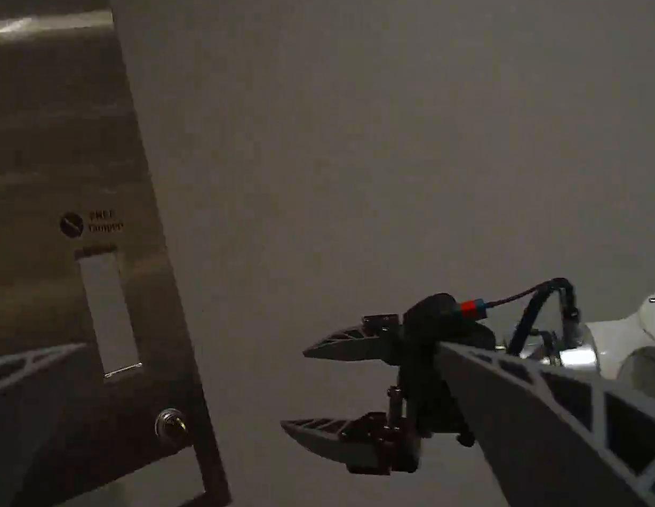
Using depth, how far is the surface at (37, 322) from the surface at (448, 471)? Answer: 0.627 m.
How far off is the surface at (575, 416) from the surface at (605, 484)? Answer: 0.015 m.
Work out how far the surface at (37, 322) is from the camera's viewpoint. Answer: 0.383 m.
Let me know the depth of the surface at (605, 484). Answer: 0.071 m.
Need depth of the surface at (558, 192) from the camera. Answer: 0.861 m.
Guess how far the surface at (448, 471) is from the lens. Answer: 0.780 m.
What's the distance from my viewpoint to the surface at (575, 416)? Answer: 0.085 m.
